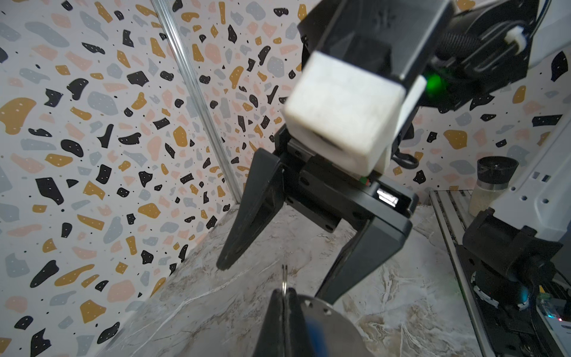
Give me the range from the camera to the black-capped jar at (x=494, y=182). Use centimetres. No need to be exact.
44
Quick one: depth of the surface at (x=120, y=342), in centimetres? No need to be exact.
47
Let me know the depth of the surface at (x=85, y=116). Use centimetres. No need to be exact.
48
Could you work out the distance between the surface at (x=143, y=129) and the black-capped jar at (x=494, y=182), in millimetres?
901
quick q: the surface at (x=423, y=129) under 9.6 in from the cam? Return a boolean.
False
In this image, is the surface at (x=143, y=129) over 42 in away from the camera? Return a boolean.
False
